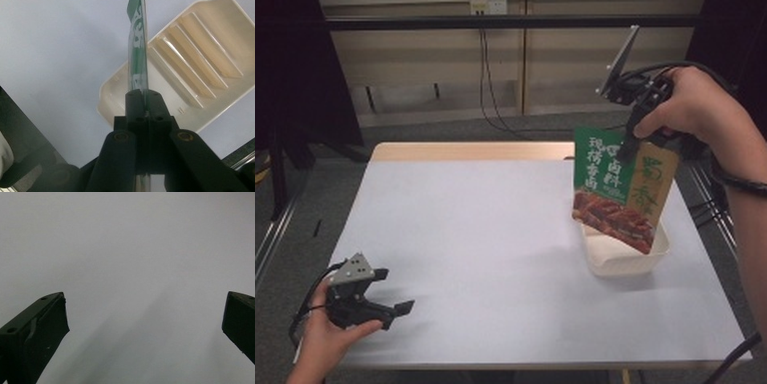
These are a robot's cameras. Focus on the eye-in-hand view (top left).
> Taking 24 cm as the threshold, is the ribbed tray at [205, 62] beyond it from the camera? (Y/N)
Y
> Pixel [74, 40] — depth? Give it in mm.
Pixel [74, 40] sits about 345 mm away.
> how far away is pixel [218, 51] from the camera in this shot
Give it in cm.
I'd say 31.6 cm.
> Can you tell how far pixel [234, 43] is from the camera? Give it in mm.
About 313 mm.
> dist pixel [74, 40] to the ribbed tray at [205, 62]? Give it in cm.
Close to 23.0 cm.
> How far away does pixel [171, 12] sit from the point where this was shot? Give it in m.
About 0.335 m from the camera.
